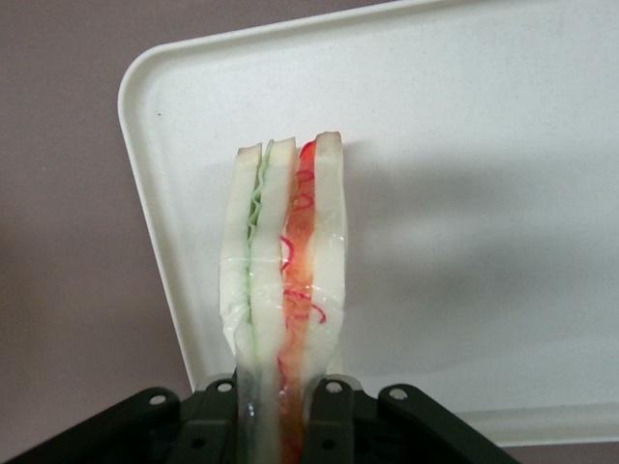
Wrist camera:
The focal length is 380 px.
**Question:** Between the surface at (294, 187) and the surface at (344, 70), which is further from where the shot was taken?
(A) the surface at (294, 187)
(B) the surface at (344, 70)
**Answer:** (B) the surface at (344, 70)

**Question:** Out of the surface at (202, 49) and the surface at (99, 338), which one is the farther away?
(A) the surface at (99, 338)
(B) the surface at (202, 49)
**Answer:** (A) the surface at (99, 338)

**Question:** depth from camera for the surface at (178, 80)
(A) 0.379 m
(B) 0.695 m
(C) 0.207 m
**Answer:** (C) 0.207 m

